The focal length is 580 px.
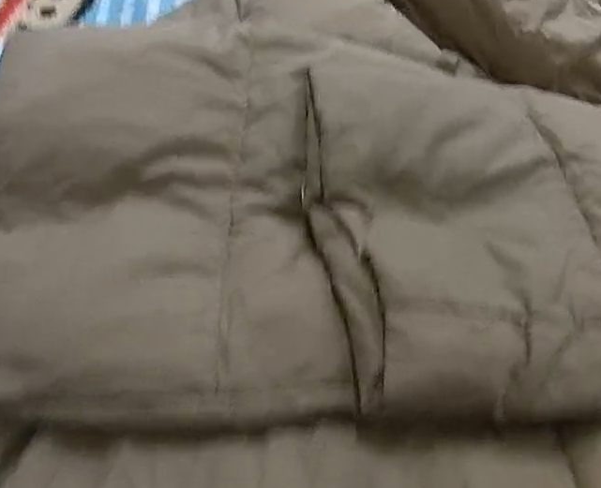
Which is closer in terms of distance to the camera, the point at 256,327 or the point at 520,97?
the point at 256,327

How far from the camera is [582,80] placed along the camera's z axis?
0.994 ft

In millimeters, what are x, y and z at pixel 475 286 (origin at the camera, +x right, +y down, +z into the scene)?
(58, 12, 184)

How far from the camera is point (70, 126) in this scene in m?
0.20

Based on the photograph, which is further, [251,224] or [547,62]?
[547,62]

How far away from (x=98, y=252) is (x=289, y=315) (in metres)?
0.06

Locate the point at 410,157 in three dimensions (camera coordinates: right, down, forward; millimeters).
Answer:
(40, -33, 210)

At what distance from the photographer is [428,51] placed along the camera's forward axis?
0.29 meters

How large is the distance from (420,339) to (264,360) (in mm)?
47

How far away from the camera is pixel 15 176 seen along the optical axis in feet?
0.62

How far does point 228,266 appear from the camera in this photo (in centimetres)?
17.8

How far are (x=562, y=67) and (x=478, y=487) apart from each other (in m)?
0.25

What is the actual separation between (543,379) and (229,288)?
0.332 ft

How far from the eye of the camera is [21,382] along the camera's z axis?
0.15m

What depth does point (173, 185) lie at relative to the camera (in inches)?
7.80

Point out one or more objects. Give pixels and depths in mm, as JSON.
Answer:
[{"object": "large tan puffer jacket", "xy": [331, 303], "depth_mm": 176}]

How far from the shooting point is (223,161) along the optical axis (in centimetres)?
20.7
